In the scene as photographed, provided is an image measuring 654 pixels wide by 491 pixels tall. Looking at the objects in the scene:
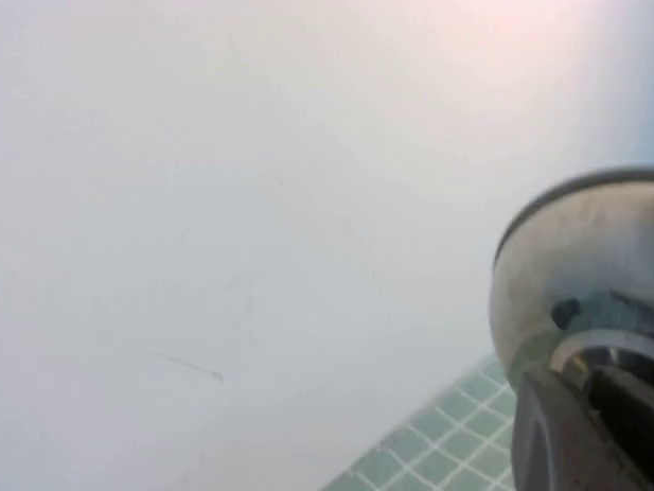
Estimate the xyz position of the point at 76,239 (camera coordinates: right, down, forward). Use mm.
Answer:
(-166, -4, 426)

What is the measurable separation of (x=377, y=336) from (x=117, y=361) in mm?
298

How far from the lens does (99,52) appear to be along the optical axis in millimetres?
403

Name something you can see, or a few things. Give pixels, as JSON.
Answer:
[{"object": "lid", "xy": [590, 256]}]

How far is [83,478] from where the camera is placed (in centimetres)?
47.9

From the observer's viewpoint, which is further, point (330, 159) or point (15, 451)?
point (330, 159)

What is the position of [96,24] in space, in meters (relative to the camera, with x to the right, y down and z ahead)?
(-0.142, -0.136, 0.398)

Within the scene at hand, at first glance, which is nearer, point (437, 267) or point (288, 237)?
point (288, 237)

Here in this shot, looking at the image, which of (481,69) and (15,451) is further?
(481,69)

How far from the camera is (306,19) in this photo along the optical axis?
1.686 ft

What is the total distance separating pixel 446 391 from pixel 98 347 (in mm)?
489

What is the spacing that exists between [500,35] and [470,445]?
464 millimetres

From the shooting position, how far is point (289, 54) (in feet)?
1.675

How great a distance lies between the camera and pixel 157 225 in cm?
46.6

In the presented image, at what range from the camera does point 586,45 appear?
826mm

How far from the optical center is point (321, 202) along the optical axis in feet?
1.893

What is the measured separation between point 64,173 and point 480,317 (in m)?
0.568

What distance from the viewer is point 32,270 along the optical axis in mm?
410
